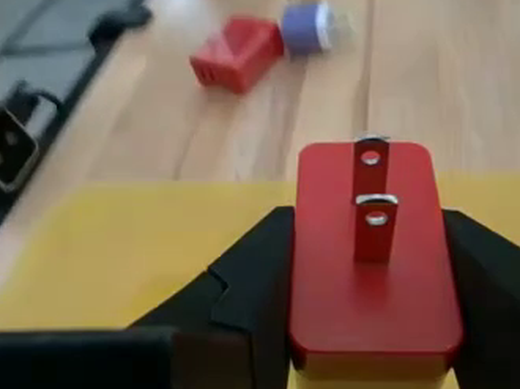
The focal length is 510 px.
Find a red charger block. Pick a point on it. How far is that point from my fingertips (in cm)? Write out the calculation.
Where the fingertips would meet: at (362, 227), depth ≈ 10.9 cm
Red charger block: at (240, 52), depth ≈ 35.4 cm
Forward = object depth − fingertip depth = 35.4 − 10.9 = 24.5 cm
Right of the fingertips ≈ -6.1 cm
Down from the fingertips ≈ -8.0 cm
Distance = √(forward² + right² + down²) = √(24.5² + (-6.1)² + (-8.0)²) = 26.5 cm
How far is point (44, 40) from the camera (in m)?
2.293
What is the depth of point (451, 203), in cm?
20.4
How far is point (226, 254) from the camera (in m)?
0.081
